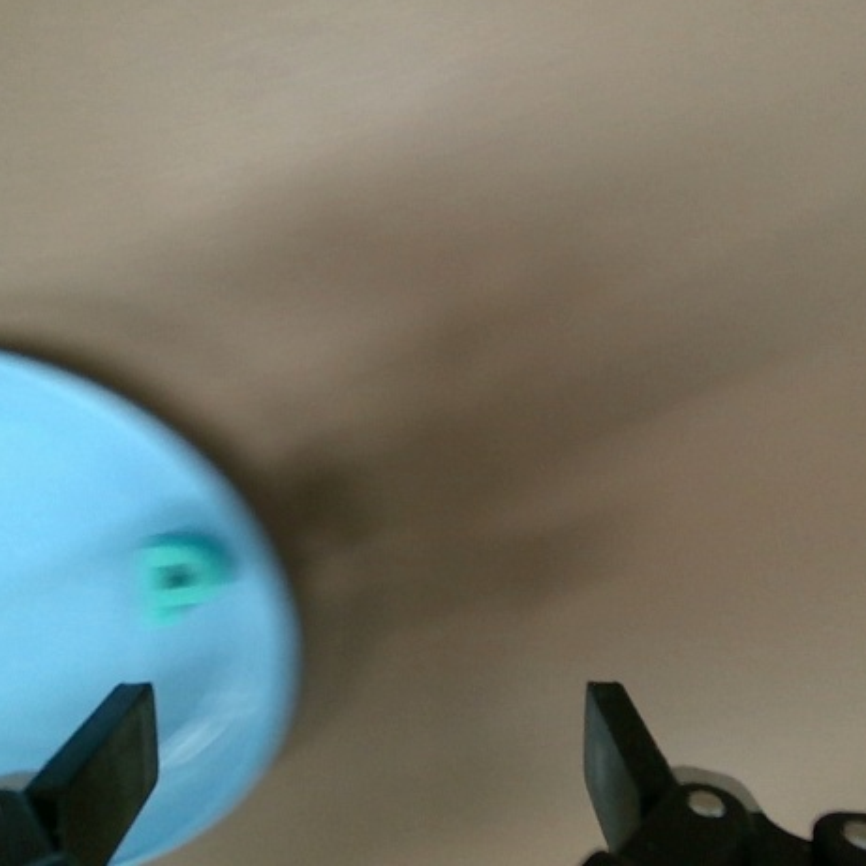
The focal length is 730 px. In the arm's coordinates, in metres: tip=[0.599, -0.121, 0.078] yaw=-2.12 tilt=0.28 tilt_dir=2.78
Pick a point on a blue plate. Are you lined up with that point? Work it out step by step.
Blue plate: at (27, 547)
Where the gripper would land: (373, 521)
Gap right in the image ≈ -0.111 m
Gap up in the image ≈ -0.002 m
Image right, in the arm's axes = (cos(yaw), sin(yaw)) = (cos(-2.12), sin(-2.12)) = (-0.522, -0.853)
Image up, in the arm's axes = (-sin(yaw), cos(yaw)) = (0.853, -0.522)
Move = gap right · image right + gap up · image up = -0.111 · (-0.522, -0.853) + (-0.002) · (0.853, -0.522) = (0.056, 0.096) m
Goal = tip + move = (0.599, -0.121) + (0.056, 0.096) = (0.655, -0.025) m
Length of the move = √(0.056² + 0.096²) = 0.111 m
Lined up (within 0.02 m)? 0.111 ≥ 0.02, so no
